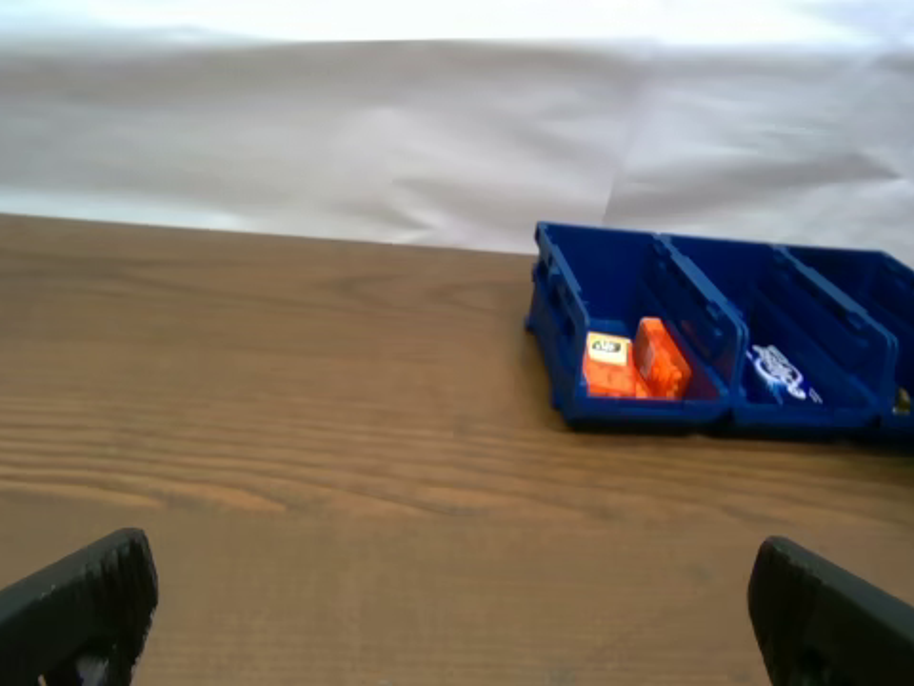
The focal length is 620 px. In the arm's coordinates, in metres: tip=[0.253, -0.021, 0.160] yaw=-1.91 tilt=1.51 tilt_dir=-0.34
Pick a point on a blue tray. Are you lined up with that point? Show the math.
Blue tray: at (882, 336)
Where the gripper would land, going straight down: below the image
Error right in the image ~ 0.266 m
Error up in the image ~ 0.280 m
Image right, in the arm's axes = (cos(yaw), sin(yaw)) = (cos(-1.91), sin(-1.91)) = (-0.333, -0.943)
Image up, in the arm's axes = (-sin(yaw), cos(yaw)) = (0.943, -0.333)
Move = error right * image right + error up * image up = 0.266 * (-0.333, -0.943) + 0.280 * (0.943, -0.333) = (0.175, -0.344) m
Target = tip + move = (0.253, -0.021) + (0.175, -0.344) = (0.428, -0.365) m
Length of the move = sqrt(0.175**2 + (-0.344)**2) = 0.386 m
Lined up (within 0.02 m)? 0.386 >= 0.02, so no
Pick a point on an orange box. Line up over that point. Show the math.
Orange box: at (663, 363)
Where the gripper would land, going straight down: below the image
Error right in the image ~ 0.139 m
Error up in the image ~ 0.276 m
Image right, in the arm's axes = (cos(yaw), sin(yaw)) = (cos(-1.91), sin(-1.91)) = (-0.333, -0.943)
Image up, in the arm's axes = (-sin(yaw), cos(yaw)) = (0.943, -0.333)
Move = error right * image right + error up * image up = 0.139 * (-0.333, -0.943) + 0.276 * (0.943, -0.333) = (0.214, -0.223) m
Target = tip + move = (0.253, -0.021) + (0.214, -0.223) = (0.467, -0.244) m
Length of the move = sqrt(0.214**2 + (-0.223)**2) = 0.309 m
Lined up to begin with (within 0.02 m)? 0.309 >= 0.02, so no
